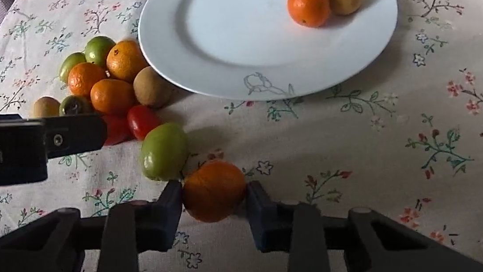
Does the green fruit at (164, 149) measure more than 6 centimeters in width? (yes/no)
no
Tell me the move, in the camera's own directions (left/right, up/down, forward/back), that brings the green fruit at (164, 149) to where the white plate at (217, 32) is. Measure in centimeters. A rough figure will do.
3 centimeters right, then 8 centimeters up, then 6 centimeters forward
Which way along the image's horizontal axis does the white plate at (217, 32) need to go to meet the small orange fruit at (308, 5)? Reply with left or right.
right
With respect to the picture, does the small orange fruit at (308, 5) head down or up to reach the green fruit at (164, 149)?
down
